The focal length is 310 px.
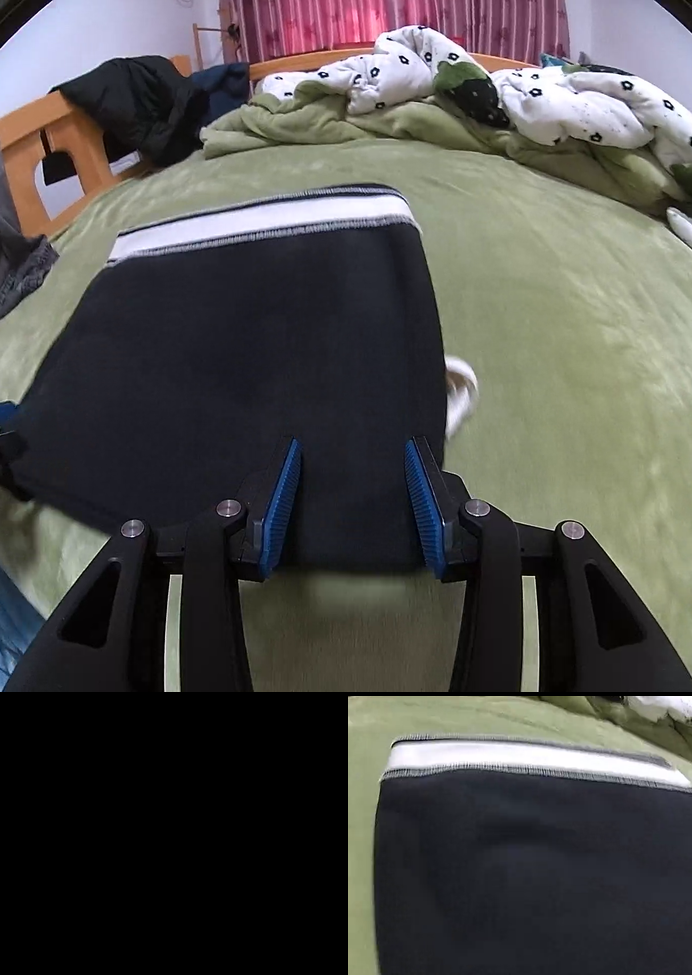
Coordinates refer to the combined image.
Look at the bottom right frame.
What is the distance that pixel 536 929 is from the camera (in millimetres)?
151

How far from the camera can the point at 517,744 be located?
28.2 centimetres

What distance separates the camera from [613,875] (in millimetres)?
190

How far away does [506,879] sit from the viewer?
169 mm

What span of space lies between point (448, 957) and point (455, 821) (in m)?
0.089

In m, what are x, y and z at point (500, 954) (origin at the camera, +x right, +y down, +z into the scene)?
(-0.009, 0.056, 0.138)

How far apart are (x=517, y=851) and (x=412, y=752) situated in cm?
14.2

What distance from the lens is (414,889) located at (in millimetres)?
161

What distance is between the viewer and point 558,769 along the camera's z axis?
269 millimetres

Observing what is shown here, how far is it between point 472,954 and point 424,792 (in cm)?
12.8

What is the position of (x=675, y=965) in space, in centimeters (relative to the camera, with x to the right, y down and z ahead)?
(9.3, 7.1, 15.4)

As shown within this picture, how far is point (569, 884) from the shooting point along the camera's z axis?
17.7 cm

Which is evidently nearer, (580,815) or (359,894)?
(359,894)

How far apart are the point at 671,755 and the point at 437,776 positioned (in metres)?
0.709

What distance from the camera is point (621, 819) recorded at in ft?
0.774

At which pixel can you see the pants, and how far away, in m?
(554, 881), 0.176 m

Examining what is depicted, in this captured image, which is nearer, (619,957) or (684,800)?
(619,957)

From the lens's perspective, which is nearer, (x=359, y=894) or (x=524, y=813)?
(x=359, y=894)
